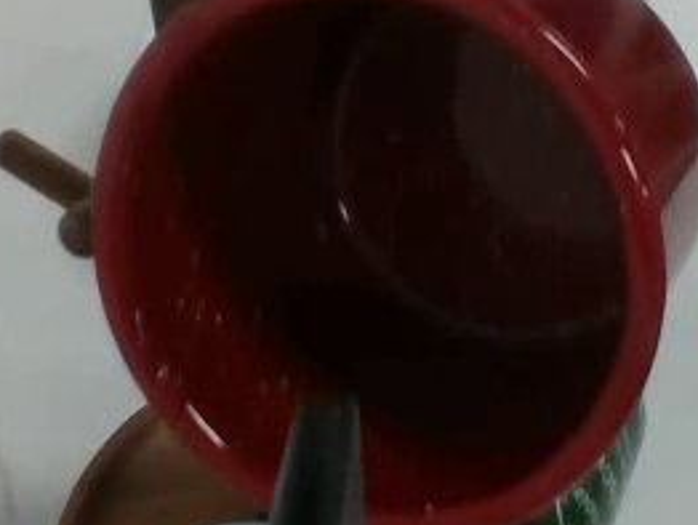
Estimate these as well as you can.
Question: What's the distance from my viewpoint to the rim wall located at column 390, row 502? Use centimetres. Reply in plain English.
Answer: The camera is 27.7 cm from the rim wall located at column 390, row 502.

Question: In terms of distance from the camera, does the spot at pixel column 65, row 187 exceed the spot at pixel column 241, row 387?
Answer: yes

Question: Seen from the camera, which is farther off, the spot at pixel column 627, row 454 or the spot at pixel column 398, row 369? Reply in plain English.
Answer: The spot at pixel column 627, row 454 is deeper.

